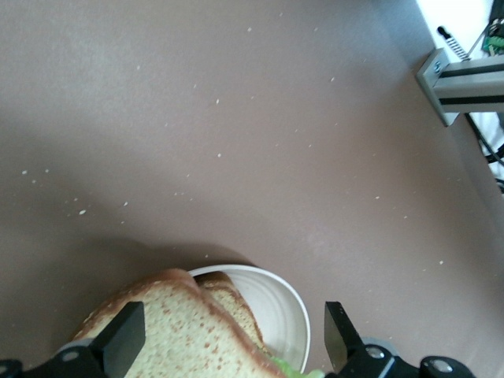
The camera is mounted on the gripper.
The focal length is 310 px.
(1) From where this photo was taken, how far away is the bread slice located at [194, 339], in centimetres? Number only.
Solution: 19.3
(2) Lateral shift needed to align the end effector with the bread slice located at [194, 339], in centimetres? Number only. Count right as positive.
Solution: -2.8
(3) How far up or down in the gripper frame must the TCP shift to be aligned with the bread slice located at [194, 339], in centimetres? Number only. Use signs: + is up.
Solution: -3.3
